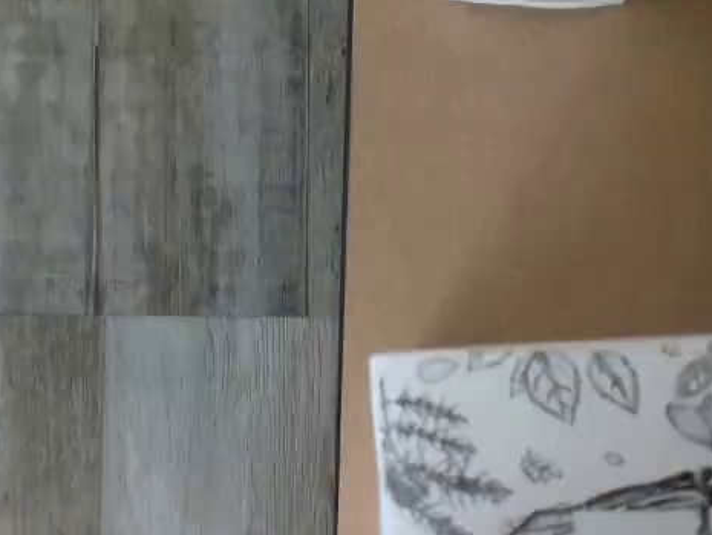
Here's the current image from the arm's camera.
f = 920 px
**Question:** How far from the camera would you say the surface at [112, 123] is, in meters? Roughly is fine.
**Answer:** The estimated depth of the surface at [112, 123] from the camera is 0.38 meters.

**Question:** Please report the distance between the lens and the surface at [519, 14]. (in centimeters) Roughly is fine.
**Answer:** In this image, the depth of the surface at [519, 14] is roughly 31 centimeters.

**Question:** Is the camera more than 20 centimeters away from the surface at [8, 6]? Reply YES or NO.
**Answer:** YES.

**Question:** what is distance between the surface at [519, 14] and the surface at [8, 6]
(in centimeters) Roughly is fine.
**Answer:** Taking depth into account, the surface at [519, 14] and the surface at [8, 6] are 21 centimeters apart.

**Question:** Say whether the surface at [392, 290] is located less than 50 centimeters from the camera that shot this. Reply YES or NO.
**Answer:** YES.

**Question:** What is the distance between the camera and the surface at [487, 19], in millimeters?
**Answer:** The surface at [487, 19] lies at roughly 312 millimeters from the camera.

